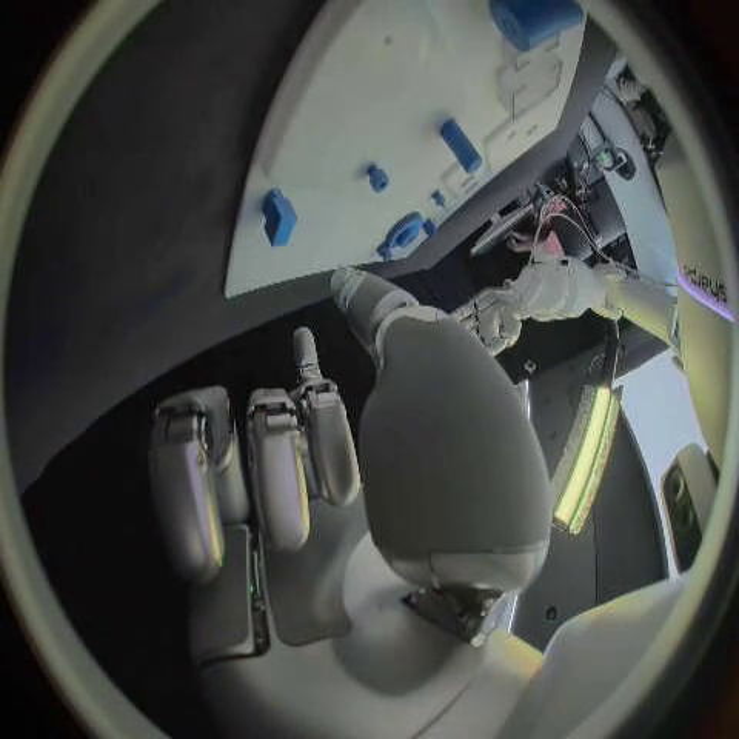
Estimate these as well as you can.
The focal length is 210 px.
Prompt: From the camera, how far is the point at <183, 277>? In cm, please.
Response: 11.5 cm.

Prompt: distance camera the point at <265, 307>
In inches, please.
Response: 9.9 in.

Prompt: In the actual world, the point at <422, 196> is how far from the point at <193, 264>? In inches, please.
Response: 10.2 in.

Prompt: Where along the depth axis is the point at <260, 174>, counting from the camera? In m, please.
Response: 0.092 m.

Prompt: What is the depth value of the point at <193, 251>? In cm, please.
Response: 10.5 cm.

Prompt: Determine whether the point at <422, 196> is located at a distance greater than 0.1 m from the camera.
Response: Yes.

